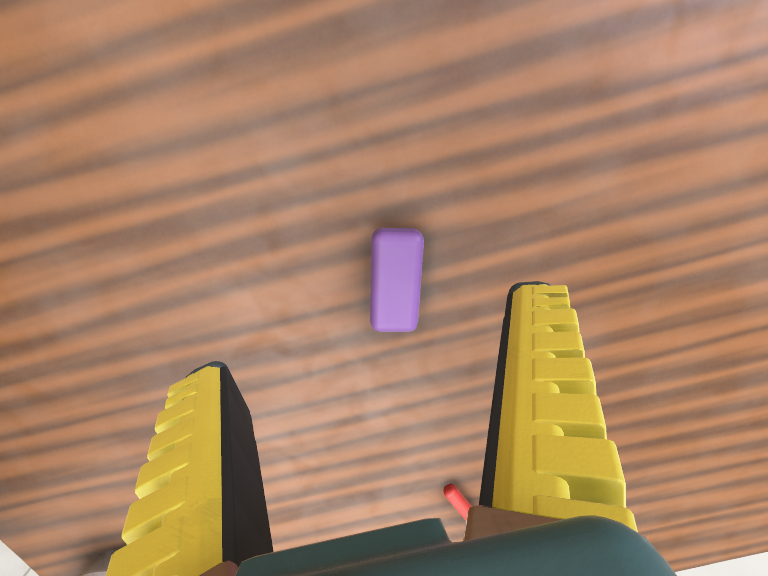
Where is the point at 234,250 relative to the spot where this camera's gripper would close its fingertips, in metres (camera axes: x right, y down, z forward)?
(-0.085, -0.048, 0.075)

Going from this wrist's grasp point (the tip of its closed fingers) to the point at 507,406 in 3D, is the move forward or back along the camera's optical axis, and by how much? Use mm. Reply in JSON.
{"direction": "back", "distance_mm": 62}

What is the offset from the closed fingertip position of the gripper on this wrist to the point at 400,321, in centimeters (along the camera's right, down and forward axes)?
(1.5, -0.6, 7.7)

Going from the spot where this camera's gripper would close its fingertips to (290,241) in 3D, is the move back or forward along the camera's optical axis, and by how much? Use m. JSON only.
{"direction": "forward", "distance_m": 0.074}

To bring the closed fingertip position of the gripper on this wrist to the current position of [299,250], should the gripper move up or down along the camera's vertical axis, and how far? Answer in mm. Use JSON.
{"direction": "up", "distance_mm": 49}

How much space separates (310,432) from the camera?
26.7 centimetres

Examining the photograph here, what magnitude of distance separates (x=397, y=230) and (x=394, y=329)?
0.198 feet

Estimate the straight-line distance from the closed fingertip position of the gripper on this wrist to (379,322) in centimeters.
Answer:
7.7

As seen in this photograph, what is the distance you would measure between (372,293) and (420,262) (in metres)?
0.034

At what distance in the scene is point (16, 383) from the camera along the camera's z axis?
0.788ft

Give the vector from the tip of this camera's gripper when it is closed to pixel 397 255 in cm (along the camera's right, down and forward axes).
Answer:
(1.2, -4.4, 6.1)

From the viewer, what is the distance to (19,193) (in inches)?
7.71

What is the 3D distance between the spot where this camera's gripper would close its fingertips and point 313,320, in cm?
10.3

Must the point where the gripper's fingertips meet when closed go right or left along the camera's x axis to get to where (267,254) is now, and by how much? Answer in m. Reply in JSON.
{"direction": "left", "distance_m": 0.066}

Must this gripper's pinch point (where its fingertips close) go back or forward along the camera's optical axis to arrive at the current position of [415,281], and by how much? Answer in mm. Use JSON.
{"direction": "forward", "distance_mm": 68}

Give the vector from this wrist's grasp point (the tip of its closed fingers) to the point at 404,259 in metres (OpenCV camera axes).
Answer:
(0.016, -0.042, 0.062)

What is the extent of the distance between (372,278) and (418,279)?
0.088 ft

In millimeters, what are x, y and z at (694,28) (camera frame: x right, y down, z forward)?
(158, -132, 180)

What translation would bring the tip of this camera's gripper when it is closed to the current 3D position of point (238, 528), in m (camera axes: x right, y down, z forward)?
(-0.024, 0.022, -0.068)

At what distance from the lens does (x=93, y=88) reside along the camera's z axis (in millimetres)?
179
